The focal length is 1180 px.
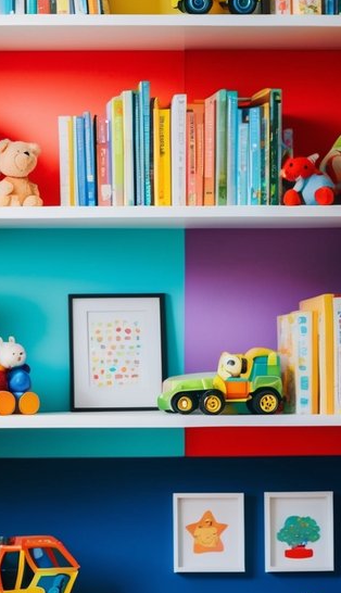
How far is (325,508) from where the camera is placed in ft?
9.92

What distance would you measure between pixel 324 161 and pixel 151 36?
1.70 ft

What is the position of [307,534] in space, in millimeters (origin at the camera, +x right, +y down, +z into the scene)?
(346, 603, 3020)

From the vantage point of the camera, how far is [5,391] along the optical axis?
2.79 metres

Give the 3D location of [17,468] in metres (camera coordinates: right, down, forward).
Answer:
(-0.39, 0.44, 2.97)

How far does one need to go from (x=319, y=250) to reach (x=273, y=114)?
0.42 meters

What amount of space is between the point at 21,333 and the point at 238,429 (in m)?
0.60

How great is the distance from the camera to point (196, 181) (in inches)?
111

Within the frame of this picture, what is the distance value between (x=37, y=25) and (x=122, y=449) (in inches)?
41.9

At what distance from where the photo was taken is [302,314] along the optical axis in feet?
9.27

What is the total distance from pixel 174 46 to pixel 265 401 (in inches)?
36.3

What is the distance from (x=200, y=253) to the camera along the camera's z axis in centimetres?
303

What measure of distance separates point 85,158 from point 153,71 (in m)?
0.37

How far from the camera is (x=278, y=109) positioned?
2.81 m

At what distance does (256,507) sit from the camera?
119 inches

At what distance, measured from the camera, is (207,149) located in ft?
9.21

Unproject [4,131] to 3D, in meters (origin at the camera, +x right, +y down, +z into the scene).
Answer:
(-0.42, -0.42, 2.98)

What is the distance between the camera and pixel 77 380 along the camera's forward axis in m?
2.96
